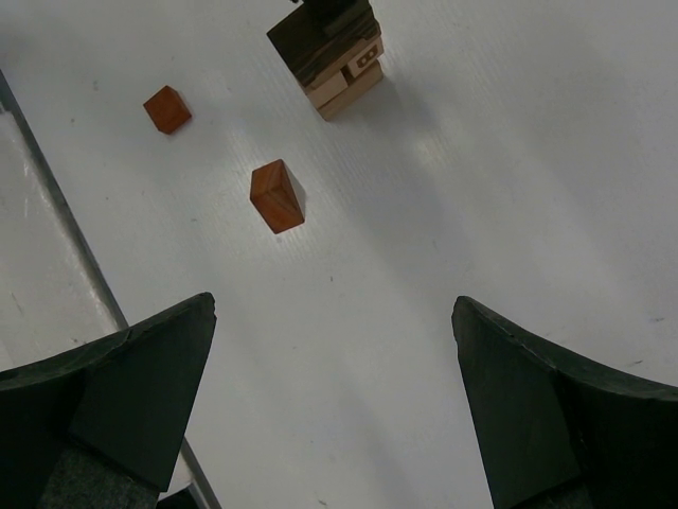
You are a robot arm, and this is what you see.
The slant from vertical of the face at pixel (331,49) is 2°.
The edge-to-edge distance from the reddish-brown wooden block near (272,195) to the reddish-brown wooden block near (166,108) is 8.2 centimeters.
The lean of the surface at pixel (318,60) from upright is 2°.
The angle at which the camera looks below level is 78°.
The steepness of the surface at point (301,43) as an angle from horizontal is 2°.
